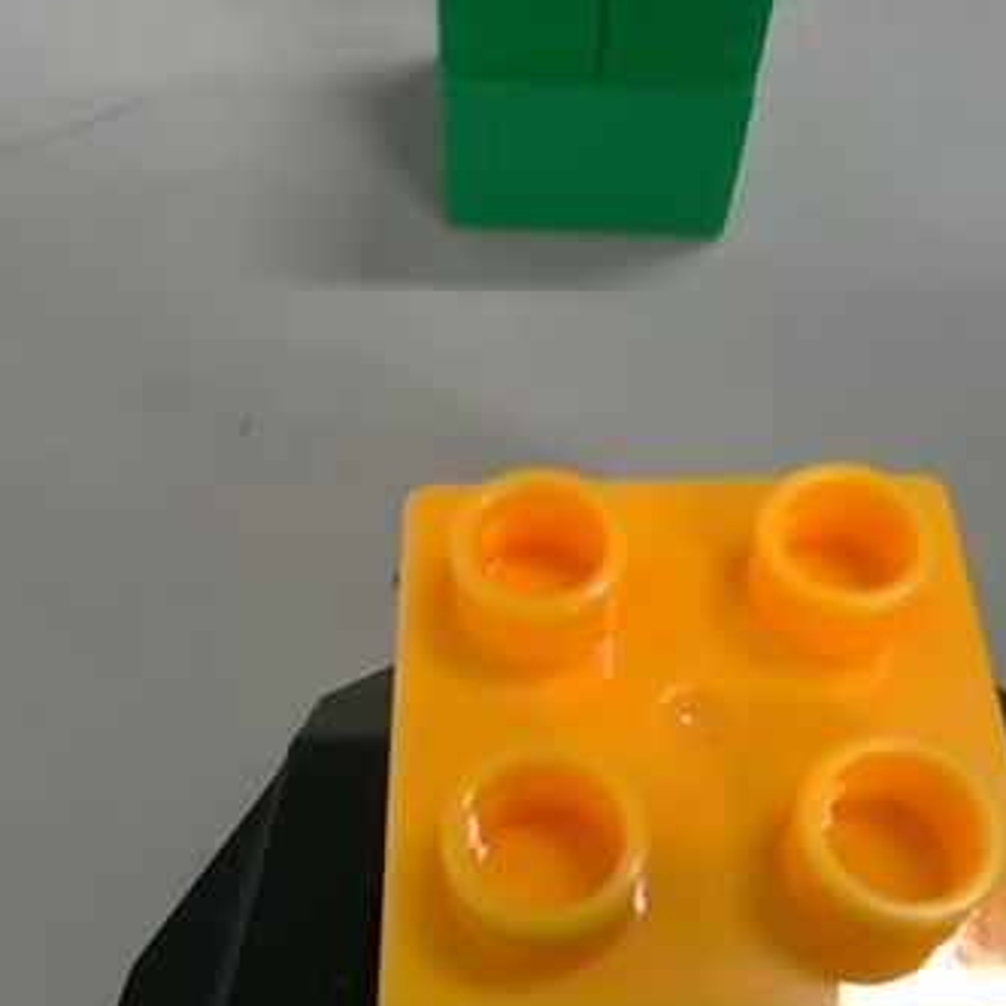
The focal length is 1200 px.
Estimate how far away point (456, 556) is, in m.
0.07
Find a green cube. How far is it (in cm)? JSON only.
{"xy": [540, 153], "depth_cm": 12.4}
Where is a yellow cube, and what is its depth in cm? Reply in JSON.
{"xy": [716, 904], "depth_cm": 6.2}
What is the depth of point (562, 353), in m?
0.13
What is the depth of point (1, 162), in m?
0.14
